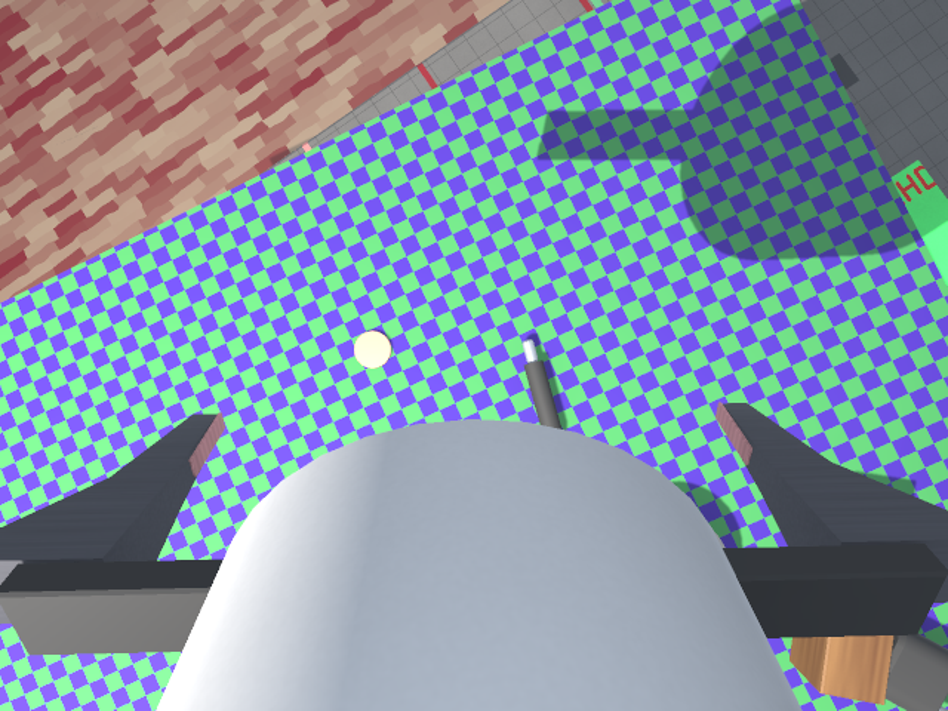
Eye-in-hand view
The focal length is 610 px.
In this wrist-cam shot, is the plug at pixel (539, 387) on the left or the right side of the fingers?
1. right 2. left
1. right
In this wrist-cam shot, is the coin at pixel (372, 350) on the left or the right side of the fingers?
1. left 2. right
1. left
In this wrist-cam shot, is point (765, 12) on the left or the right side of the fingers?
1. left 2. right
2. right
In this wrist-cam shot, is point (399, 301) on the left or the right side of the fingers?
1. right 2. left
2. left
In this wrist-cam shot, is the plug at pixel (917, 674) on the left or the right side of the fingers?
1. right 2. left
1. right
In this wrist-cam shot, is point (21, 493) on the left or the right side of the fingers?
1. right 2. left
2. left
